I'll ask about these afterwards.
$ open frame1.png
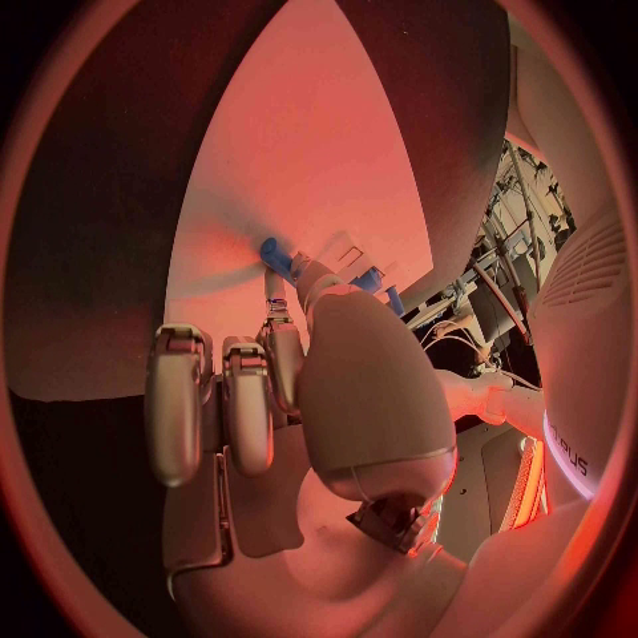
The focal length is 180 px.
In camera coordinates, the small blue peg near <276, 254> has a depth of 4 in.
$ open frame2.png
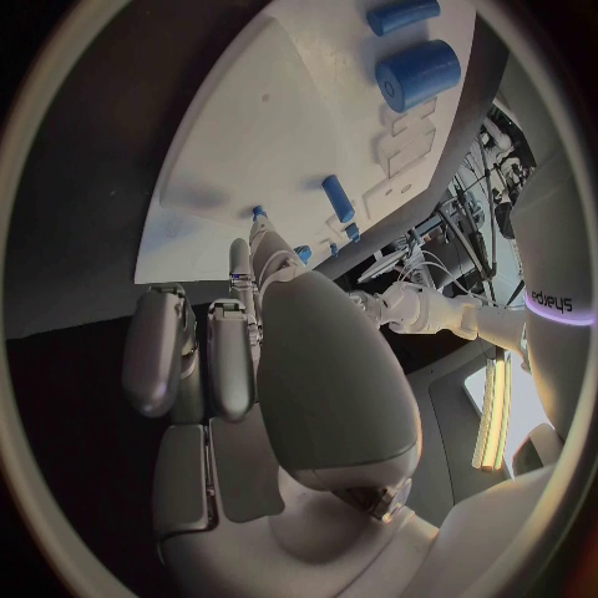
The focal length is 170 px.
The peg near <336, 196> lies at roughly 5 in from the camera.
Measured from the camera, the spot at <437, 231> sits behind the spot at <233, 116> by 42 in.
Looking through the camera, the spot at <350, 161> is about 6 in away.
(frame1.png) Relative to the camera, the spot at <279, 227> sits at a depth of 4 in.
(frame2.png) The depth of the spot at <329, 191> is 6 in.
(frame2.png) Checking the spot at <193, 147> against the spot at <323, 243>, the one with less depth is the spot at <193, 147>.
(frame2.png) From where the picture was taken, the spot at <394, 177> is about 8 in away.
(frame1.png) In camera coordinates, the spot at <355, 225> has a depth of 5 in.
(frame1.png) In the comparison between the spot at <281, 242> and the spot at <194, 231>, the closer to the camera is the spot at <194, 231>.
